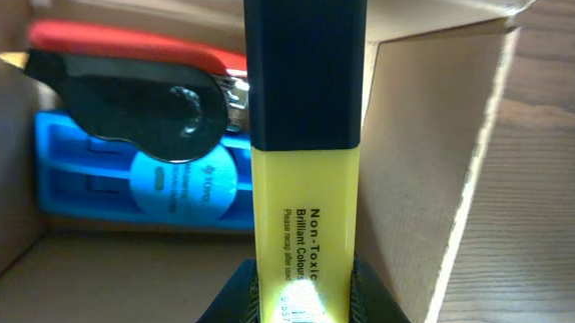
[request] Distance from camera to the surface at (514, 276) minus distance to the surface at (1, 270): what is it? Answer in a sentence.
[reply] The extra depth of the surface at (514, 276) over the surface at (1, 270) is 10.7 cm.
[request] Range to the surface at (195, 127)? Answer in a sentence.
[reply] As far as I can tell, the surface at (195, 127) is 14.9 cm from the camera.
[request] Depth check: which is nearer the camera, the surface at (493, 107) or the surface at (104, 27)? Answer in a sentence.
[reply] Of the surface at (493, 107) and the surface at (104, 27), the lower depth value goes to the surface at (493, 107).
[request] What is the distance between the camera and the surface at (84, 184)? Answer in a sentence.
[reply] The surface at (84, 184) has a depth from the camera of 17.4 cm.
[request] Now find how far the surface at (514, 276) is from the surface at (1, 270). Answer in a sentence.
[reply] Measured in 3D, the distance from the surface at (1, 270) to the surface at (514, 276) is 33.9 cm.
